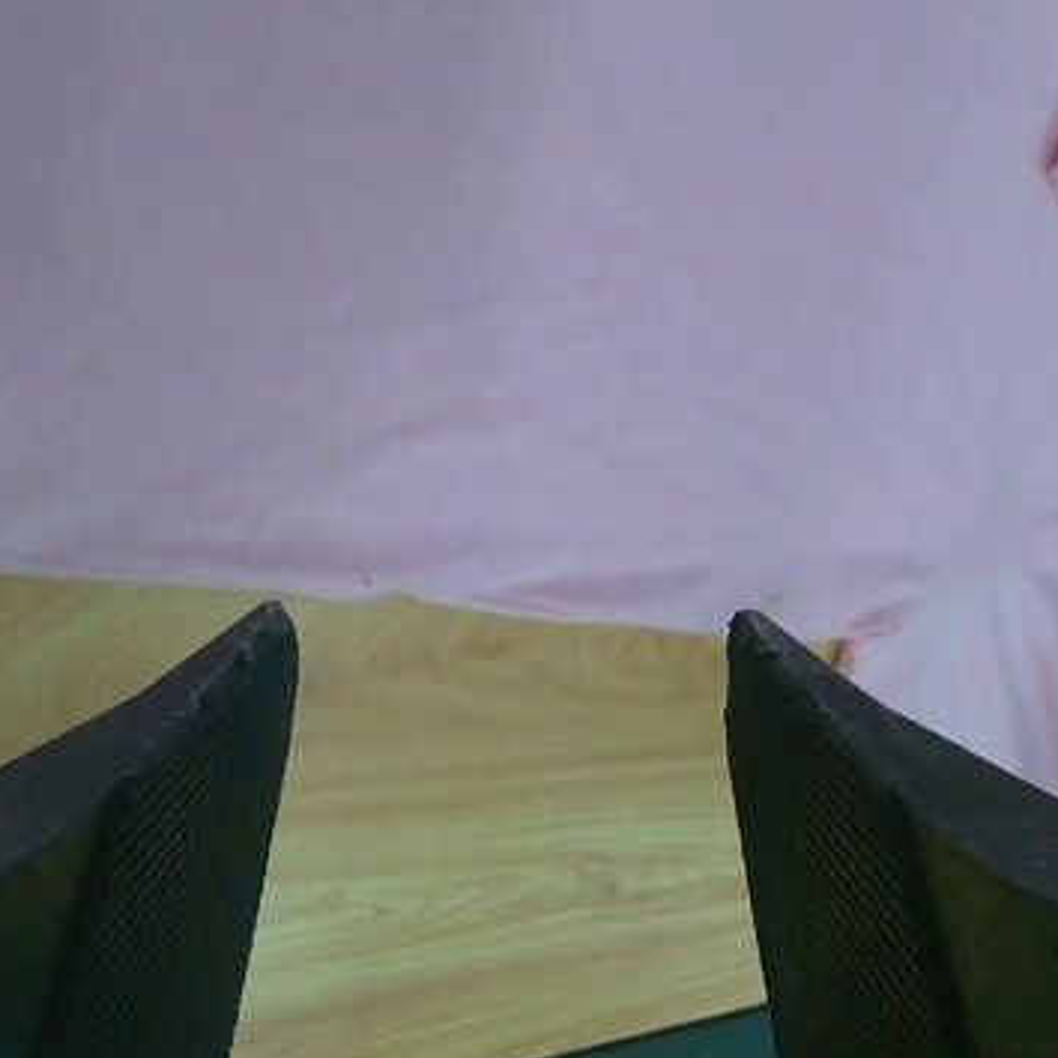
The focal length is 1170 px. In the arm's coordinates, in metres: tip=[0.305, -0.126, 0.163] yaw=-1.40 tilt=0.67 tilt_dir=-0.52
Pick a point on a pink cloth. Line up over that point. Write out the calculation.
Pink cloth: at (458, 177)
Where the gripper would land: (227, 358)
Error right in the image ≈ 0.059 m
Error up in the image ≈ 0.038 m
Image right, in the arm's axes = (cos(yaw), sin(yaw)) = (cos(-1.40), sin(-1.40)) = (0.170, -0.985)
Image up, in the arm's axes = (-sin(yaw), cos(yaw)) = (0.985, 0.170)
Move = error right * image right + error up * image up = 0.059 * (0.170, -0.985) + 0.038 * (0.985, 0.170) = (0.047, -0.052) m
Target = tip + move = (0.305, -0.126) + (0.047, -0.052) = (0.352, -0.178) m
Distance to move = sqrt(0.047^2 + (-0.052)^2) = 0.070 m
Lined up to begin with (within 0.02 m)? 0.070 >= 0.02, so no
